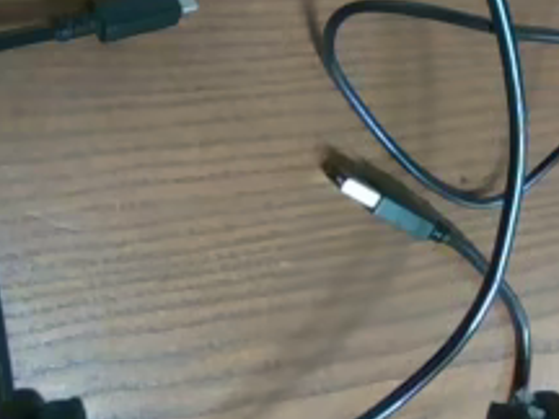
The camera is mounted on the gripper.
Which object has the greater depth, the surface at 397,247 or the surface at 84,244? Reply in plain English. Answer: In this photo, of the surface at 397,247 and the surface at 84,244, the more distant one is the surface at 397,247.
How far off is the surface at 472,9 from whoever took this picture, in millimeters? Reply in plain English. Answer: Looking through the camera, the surface at 472,9 is about 259 mm away.
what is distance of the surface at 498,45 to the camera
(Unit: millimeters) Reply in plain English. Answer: The surface at 498,45 lies at roughly 266 mm from the camera.
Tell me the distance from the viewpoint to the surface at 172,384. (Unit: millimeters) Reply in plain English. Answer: The surface at 172,384 sits 223 mm from the camera.
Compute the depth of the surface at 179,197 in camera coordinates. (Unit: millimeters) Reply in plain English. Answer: The camera sees the surface at 179,197 at a depth of 218 mm.
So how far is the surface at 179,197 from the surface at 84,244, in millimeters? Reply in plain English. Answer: The 3D distance between the surface at 179,197 and the surface at 84,244 comes to 27 mm.
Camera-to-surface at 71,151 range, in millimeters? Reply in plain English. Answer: The surface at 71,151 lies at roughly 203 mm from the camera.
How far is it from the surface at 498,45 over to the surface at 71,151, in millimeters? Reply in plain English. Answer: Measured point to point, the surface at 498,45 and the surface at 71,151 are 141 mm apart.
